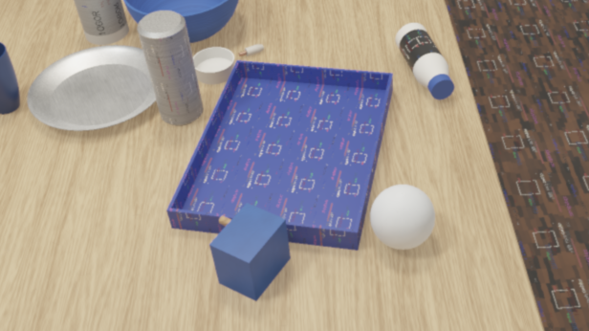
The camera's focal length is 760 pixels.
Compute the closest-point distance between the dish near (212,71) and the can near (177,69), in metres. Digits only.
0.035
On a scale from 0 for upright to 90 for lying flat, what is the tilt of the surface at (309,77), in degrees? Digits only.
1
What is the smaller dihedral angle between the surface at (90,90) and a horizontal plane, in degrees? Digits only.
0
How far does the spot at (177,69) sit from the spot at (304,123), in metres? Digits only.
0.161
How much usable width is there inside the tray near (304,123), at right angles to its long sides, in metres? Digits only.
0.193
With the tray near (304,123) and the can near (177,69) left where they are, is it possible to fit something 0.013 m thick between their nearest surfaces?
Yes
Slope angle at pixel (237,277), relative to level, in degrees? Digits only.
90
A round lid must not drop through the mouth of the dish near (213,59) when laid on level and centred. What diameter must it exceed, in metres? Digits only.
0.052
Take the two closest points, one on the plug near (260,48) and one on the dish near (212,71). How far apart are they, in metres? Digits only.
0.014
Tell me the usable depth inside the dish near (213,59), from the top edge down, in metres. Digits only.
0.015
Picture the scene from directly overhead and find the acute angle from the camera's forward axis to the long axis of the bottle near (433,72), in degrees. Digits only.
9
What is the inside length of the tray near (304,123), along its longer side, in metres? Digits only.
0.255
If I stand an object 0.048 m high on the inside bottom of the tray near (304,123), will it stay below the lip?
No
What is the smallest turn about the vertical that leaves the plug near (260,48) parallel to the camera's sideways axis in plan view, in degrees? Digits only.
25
